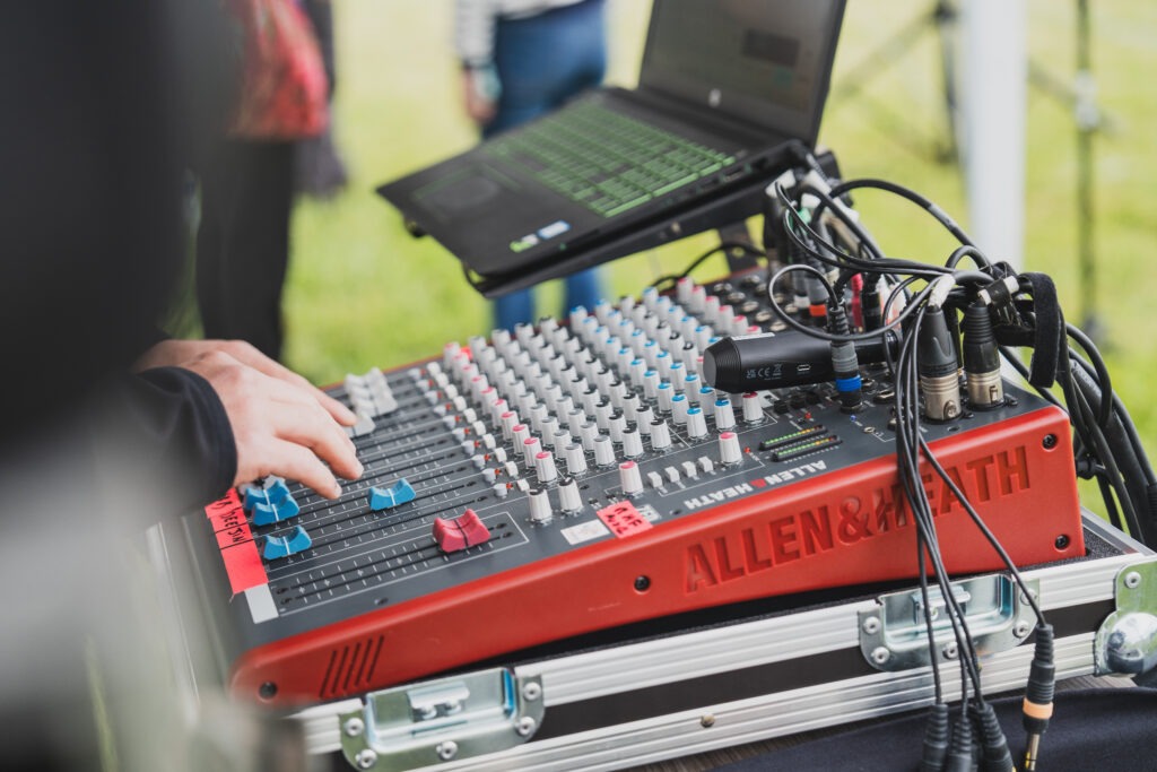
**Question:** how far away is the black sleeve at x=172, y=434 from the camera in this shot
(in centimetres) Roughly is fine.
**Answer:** about 129 cm

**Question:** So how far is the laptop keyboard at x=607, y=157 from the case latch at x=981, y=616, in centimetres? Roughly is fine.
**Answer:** about 70 cm

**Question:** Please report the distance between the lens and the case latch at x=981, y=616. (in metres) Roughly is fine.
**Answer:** about 1.38 m

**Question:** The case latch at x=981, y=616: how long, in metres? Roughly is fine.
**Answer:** about 0.13 m

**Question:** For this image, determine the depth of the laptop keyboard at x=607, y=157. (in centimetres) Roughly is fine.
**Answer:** about 190 cm

